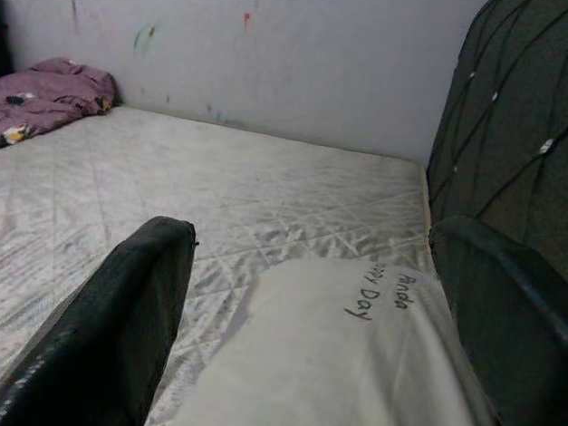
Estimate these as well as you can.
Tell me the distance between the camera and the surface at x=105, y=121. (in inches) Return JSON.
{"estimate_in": 53}
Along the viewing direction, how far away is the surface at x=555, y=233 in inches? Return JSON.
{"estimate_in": 13}
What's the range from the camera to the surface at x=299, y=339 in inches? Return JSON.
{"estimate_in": 15}
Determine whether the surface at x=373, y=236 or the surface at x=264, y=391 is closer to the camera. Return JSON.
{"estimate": "surface at x=264, y=391"}
